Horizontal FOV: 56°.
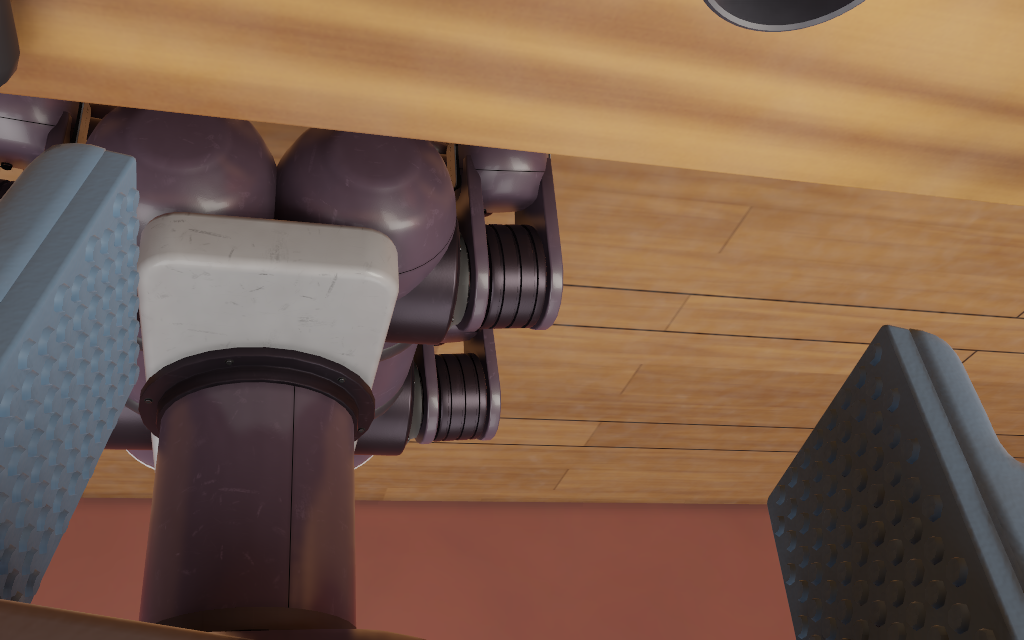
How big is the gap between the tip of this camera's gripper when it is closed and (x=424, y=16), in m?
0.222

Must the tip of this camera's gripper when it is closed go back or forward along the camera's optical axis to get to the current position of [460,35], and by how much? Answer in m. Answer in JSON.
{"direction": "forward", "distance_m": 0.201}

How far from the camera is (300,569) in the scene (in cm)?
69.4

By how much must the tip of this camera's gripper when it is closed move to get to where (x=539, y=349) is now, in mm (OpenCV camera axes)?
(58, 56, 1829)

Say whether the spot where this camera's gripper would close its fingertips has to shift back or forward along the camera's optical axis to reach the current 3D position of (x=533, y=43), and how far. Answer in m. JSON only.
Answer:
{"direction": "forward", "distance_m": 0.207}

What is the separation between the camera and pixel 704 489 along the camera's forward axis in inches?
105.12

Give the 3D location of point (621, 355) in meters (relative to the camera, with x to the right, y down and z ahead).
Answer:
(0.229, 0.074, 2.013)

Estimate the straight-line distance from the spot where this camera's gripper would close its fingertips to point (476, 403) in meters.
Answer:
0.892

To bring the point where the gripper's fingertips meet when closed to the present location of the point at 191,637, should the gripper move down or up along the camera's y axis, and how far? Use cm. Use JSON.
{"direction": "down", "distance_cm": 1.7}

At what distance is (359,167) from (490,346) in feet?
1.145

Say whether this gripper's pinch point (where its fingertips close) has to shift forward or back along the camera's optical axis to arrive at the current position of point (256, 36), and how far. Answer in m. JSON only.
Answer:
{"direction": "forward", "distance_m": 0.193}

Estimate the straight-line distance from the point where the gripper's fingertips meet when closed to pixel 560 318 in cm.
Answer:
174.2

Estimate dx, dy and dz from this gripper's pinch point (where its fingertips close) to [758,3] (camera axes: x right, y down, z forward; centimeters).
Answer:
(6.3, -8.2, 10.4)

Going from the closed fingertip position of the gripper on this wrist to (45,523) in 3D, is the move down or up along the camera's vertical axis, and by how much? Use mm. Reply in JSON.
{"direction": "down", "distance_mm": 18}

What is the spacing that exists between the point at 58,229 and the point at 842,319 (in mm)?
2015

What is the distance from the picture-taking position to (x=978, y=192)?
0.436 metres

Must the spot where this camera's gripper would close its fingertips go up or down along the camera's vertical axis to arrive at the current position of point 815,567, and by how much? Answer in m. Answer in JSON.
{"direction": "down", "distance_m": 0.029}

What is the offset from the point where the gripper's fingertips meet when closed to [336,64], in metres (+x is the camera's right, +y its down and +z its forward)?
(-0.059, -0.094, 0.206)

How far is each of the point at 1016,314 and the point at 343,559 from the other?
1.774 m

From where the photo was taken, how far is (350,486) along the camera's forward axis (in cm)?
78.4
